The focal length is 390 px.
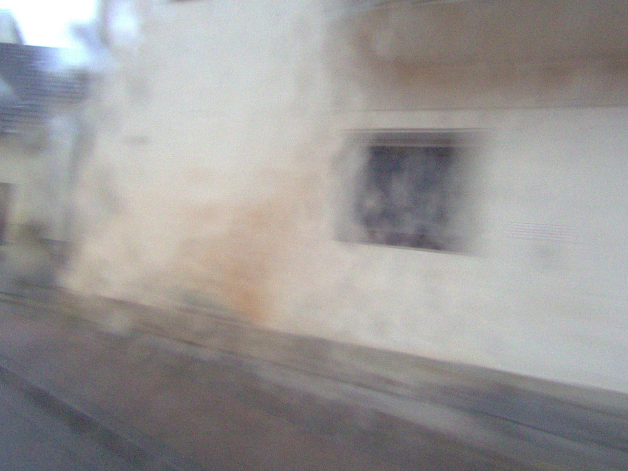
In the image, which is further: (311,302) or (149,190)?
(149,190)

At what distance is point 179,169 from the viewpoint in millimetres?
4965

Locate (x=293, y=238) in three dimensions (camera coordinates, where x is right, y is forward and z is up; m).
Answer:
(-0.24, 4.42, -0.04)

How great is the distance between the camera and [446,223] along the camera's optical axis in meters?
4.26

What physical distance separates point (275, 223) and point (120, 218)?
7.57 feet

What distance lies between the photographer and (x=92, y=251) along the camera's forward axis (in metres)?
5.32

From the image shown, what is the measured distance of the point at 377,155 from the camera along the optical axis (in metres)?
4.51

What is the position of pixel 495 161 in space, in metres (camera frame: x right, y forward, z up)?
(1.77, 3.84, 0.69)

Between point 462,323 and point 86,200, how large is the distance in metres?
5.10

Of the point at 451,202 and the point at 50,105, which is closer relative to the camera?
the point at 451,202

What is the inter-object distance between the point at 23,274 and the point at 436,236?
6078mm

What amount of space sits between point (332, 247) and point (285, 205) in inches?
28.6

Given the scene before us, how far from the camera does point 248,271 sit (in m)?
4.53

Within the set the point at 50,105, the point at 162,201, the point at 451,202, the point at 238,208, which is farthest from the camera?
the point at 50,105

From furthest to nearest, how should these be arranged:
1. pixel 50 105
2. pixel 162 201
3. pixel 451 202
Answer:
pixel 50 105
pixel 162 201
pixel 451 202

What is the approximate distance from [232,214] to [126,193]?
1.66 metres

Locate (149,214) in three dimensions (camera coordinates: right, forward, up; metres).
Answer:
(-2.16, 5.05, 0.27)

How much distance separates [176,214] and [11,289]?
3.72 metres

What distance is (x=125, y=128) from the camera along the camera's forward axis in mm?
5301

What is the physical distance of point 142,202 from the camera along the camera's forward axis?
5107 millimetres

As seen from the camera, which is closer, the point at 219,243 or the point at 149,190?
the point at 219,243

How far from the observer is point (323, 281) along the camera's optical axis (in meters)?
4.27

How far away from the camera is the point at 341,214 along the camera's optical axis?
4.27m
